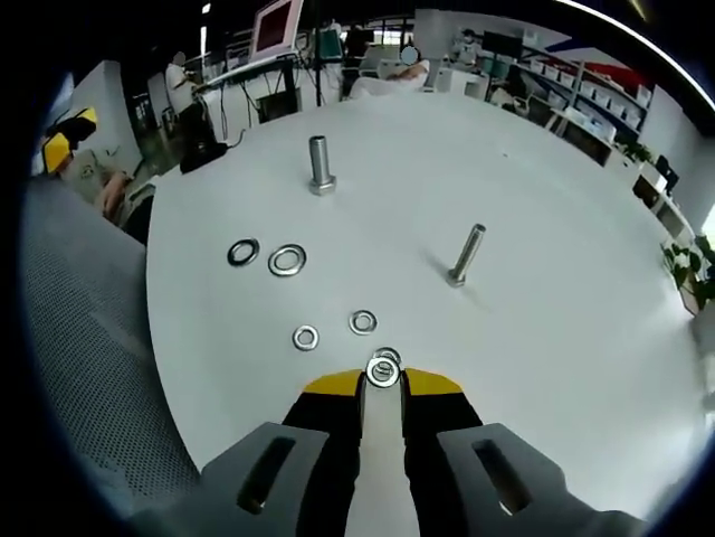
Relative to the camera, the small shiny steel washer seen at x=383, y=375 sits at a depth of 11.8 centimeters.
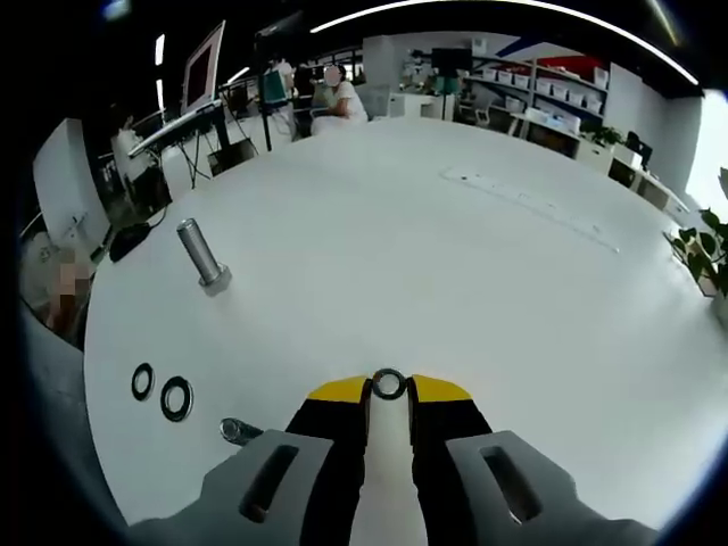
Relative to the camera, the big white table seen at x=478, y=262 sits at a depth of 19.8 centimeters.
